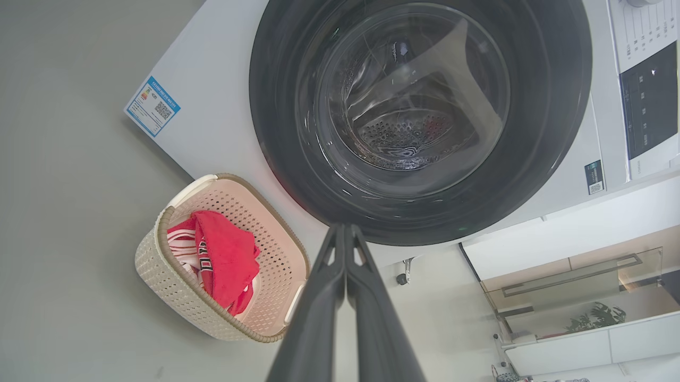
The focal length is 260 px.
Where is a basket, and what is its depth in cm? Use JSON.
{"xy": [220, 192], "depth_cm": 48.0}
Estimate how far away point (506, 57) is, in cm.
32.7
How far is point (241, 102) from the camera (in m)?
0.414
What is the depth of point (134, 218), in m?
0.428
